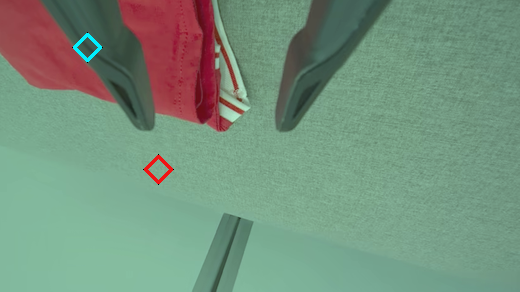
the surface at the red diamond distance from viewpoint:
0.357 meters
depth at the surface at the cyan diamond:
0.066 meters
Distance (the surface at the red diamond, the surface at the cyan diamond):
0.308 meters
